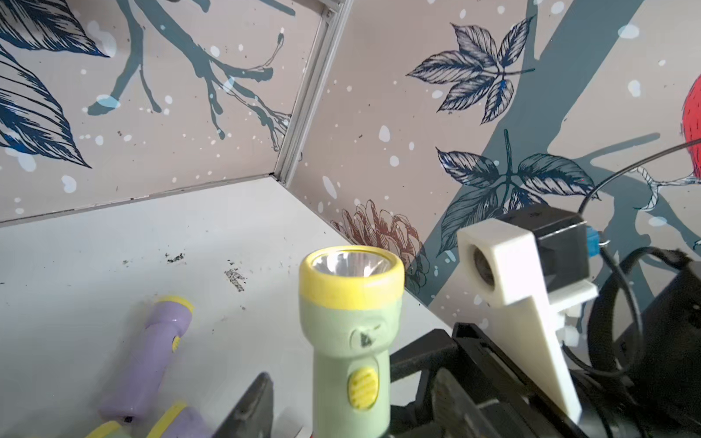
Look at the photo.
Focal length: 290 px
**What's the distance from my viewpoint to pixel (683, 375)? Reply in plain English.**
Approximately 135 mm.

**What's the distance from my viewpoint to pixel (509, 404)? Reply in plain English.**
Approximately 133 mm.

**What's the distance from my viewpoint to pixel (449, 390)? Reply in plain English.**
Approximately 83 mm.

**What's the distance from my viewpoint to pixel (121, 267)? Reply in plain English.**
Approximately 406 mm.

